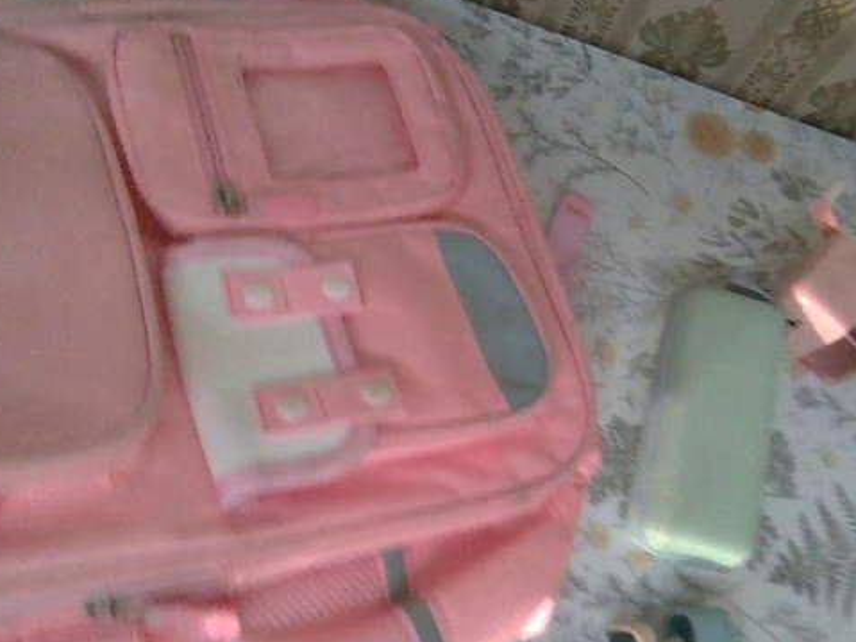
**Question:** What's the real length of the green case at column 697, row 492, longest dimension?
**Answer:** about 16.6 centimeters

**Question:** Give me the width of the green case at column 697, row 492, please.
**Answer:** about 7.2 centimeters

